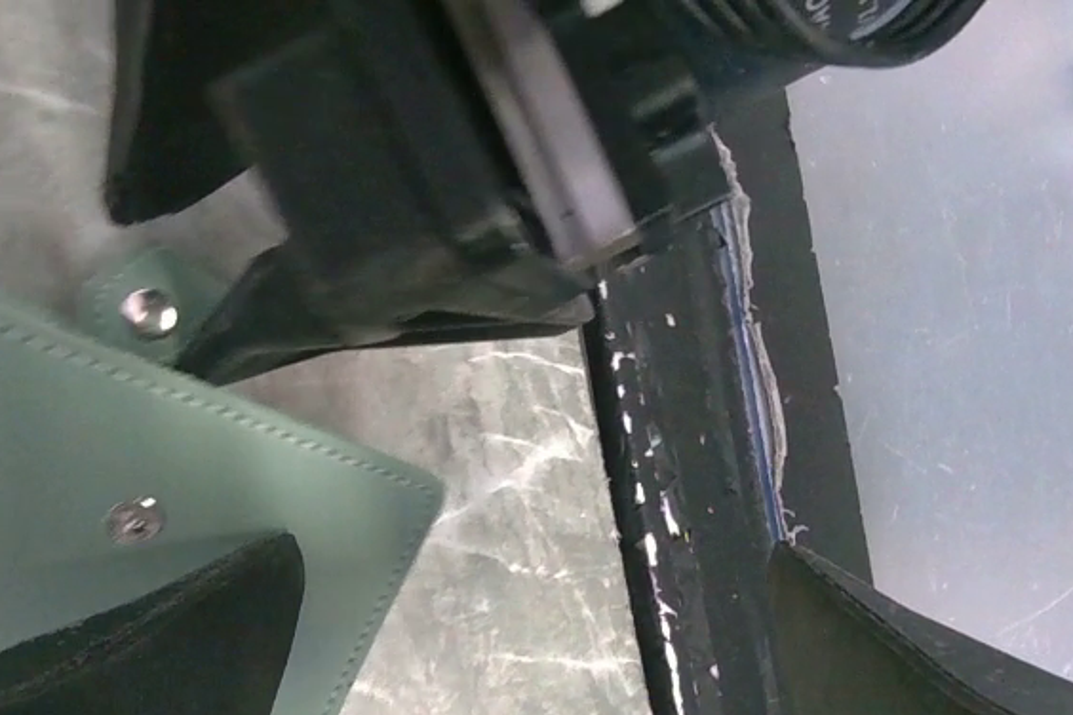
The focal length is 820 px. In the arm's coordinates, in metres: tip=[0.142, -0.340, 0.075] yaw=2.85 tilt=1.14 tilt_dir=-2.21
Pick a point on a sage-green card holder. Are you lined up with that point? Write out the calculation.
Sage-green card holder: pixel (10, 474)
Going straight down, the gripper lands at: (374, 559)
Error right in the image ~ -0.078 m
Error up in the image ~ 0.011 m
Image right, in the arm's axes = (cos(yaw), sin(yaw)) = (cos(2.85), sin(2.85)) = (-0.958, 0.287)
Image up, in the arm's axes = (-sin(yaw), cos(yaw)) = (-0.287, -0.958)
Move = error right * image right + error up * image up = -0.078 * (-0.958, 0.287) + 0.011 * (-0.287, -0.958) = (0.072, -0.033) m
New position = tip + move = (0.142, -0.340) + (0.072, -0.033) = (0.214, -0.373) m
Length of the move = sqrt(0.072**2 + (-0.033)**2) = 0.079 m
Lined up (within 0.02 m)? 0.079 >= 0.02, so no
